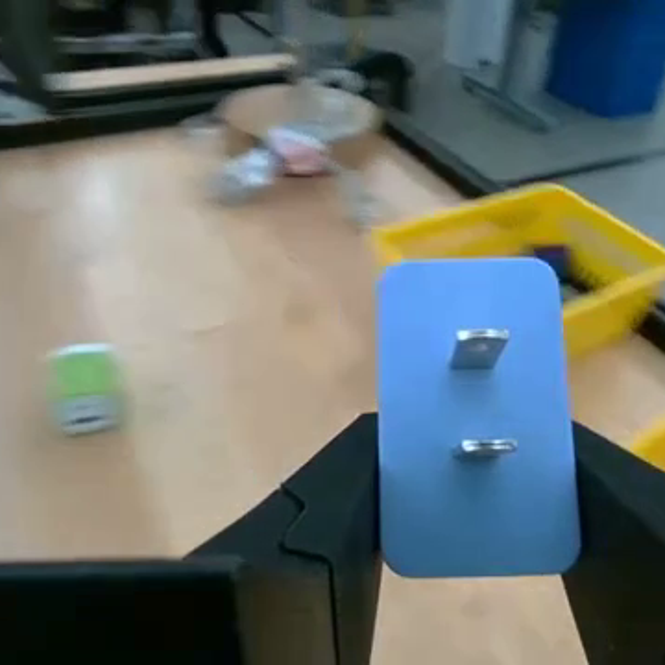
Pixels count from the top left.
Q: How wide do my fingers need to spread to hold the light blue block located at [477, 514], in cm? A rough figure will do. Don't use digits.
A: three centimetres
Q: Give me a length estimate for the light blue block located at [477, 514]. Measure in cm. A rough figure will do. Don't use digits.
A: five centimetres
